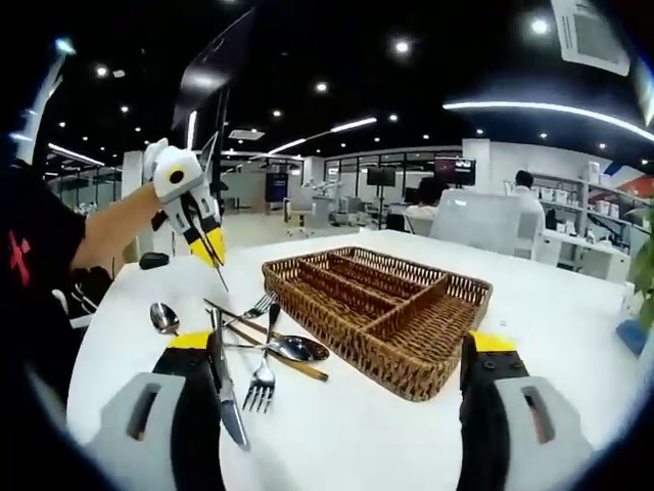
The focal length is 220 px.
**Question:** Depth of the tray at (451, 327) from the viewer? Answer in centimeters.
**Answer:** 26.6 centimeters

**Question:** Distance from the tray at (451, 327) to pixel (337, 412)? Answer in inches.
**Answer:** 7.9 inches

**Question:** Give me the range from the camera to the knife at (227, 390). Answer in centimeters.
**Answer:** 15.8 centimeters

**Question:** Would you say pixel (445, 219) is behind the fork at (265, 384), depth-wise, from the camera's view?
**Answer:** yes

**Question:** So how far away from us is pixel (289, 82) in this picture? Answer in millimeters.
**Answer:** 2842 millimeters

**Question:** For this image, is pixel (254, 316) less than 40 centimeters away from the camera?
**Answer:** yes

